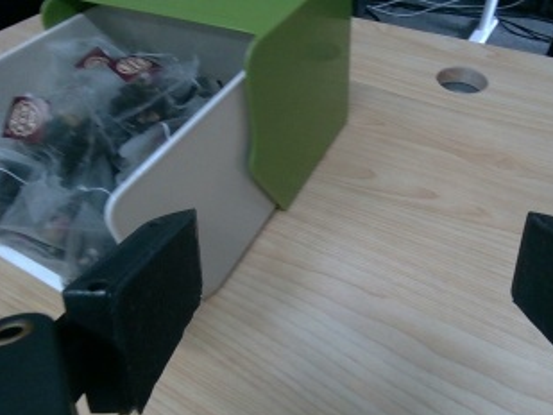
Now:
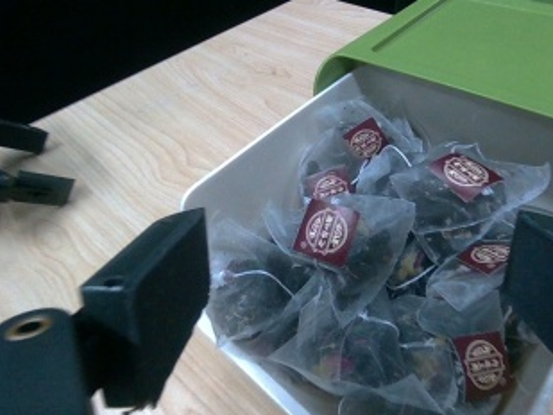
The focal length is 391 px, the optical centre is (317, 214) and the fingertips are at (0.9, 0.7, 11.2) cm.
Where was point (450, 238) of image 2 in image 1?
[144, 122]
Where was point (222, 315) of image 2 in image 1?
out of view
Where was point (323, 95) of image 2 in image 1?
[53, 31]
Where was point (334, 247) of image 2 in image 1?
[31, 129]
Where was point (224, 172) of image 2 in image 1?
out of view
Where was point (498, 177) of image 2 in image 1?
[158, 66]
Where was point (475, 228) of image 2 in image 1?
[157, 110]
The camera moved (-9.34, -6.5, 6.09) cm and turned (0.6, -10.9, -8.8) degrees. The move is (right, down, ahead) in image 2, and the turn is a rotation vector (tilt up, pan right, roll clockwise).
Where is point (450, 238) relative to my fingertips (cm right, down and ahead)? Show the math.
Match in image 1: (144, 122)
Lens distortion: small
Corrected for the turn = (144, 122) rotated by (-0.6, 10.9, 8.8) degrees = (241, 113)
Parallax in x = 241 - 450 = -209 px
Pixels from centre = 241 - 317 = -76 px
Depth = (focal length * move right - pixels from centre * move ahead) / parallax = (391 * (-9.34) - (-76) * 6.09) / (-209) = (-3651.94 - (-462.84)) / (-209) = -3189.1 / (-209) = 15.3 cm
Right of the camera = (x - centre x) * depth / focal length = (450 - 317) * 15.3 / 391 = 5.2 cm
Down from the camera = (y - centre y) * depth / focal length = (238 - 214) * 15.3 / 391 = 0.9 cm
From the fingertips = (right, down, depth) - fingertips = (5.2, 0.9, 15.3) - (0.9, 0.7, 11.2) = (4.3, 0.2, 4.1) cm
Is that point where the fingertips would close? no
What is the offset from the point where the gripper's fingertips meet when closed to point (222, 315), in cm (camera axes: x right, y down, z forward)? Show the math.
Match in image 1: out of view, so can't triangulate
Depth by eye ≈ 16.0 cm
Right of the camera = (x - centre x) * depth / focal length = (222 - 317) * 16.0 / 391 = -3.9 cm
Down from the camera = (y - centre y) * depth / focal length = (315 - 214) * 16.0 / 391 = 4.1 cm
From the fingertips = (right, down, depth) - fingertips = (-3.9, 4.1, 16.0) - (0.9, 0.7, 11.2) = (-4.8, 3.4, 4.8) cm
Is that point where the fingertips would close? no
